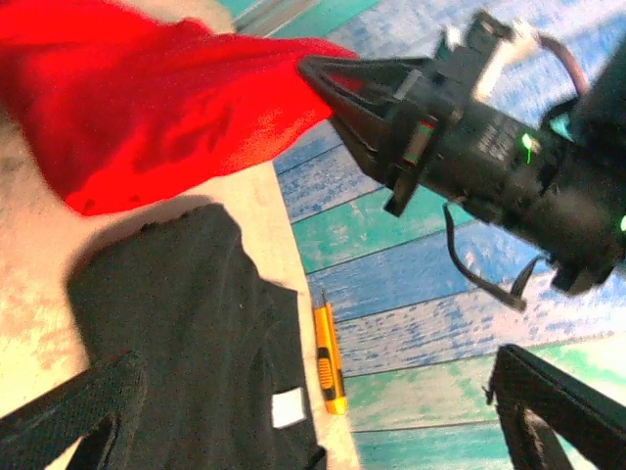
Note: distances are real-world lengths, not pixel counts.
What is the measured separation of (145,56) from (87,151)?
0.094 m

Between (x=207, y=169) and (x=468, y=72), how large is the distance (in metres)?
0.144

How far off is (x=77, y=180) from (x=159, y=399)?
16.0cm

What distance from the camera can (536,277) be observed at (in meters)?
0.442

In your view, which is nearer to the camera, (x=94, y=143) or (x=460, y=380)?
(x=94, y=143)

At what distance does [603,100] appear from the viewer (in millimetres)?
190

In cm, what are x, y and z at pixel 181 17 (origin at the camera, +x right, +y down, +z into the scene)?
(-15.7, -25.7, 44.5)

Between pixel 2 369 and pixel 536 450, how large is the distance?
248 mm

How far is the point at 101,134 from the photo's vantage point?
0.201 metres

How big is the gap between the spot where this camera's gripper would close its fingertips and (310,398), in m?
0.376

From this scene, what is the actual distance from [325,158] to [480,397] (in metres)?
0.379

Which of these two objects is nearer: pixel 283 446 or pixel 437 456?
pixel 283 446

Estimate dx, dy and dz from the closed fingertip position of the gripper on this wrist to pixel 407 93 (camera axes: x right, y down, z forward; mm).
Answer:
(46, -105, 96)

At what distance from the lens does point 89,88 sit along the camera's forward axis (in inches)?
8.73

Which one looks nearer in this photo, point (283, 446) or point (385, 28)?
point (283, 446)

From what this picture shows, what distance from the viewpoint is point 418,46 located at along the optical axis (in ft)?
1.645

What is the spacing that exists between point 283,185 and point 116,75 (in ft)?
1.216

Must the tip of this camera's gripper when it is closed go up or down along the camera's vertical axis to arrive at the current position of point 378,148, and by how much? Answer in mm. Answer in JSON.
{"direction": "up", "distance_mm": 83}

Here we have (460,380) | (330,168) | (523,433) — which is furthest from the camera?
(330,168)

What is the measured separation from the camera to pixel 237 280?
36.5 centimetres

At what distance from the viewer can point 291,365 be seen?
1.326 feet

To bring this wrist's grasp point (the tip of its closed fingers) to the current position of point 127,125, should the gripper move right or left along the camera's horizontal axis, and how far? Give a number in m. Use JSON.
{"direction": "left", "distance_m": 0.101}

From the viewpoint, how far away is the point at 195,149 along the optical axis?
0.668 ft

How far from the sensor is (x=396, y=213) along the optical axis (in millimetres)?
253

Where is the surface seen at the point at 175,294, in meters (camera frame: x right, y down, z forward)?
(-0.109, 0.046, 0.299)

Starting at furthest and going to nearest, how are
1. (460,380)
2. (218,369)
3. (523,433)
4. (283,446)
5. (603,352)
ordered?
1. (460,380)
2. (603,352)
3. (283,446)
4. (218,369)
5. (523,433)

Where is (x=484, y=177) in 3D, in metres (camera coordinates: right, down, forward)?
(0.088, -0.030, 0.197)
